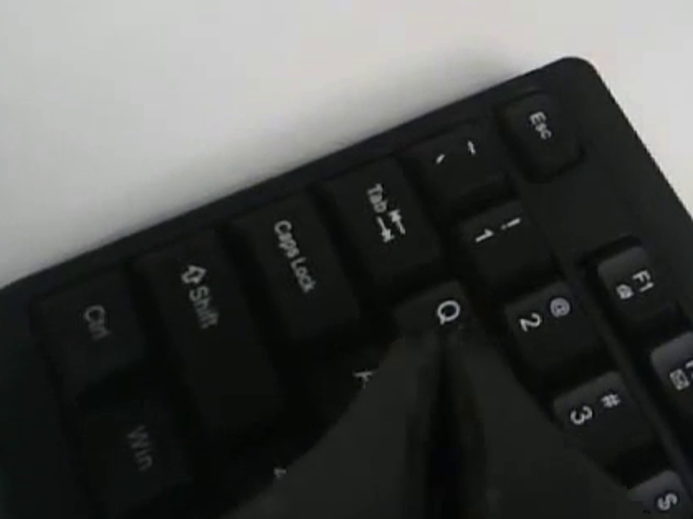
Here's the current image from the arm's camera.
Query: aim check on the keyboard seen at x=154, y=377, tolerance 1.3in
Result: no
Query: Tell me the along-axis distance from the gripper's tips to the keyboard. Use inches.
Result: 1.1in along the approach axis.
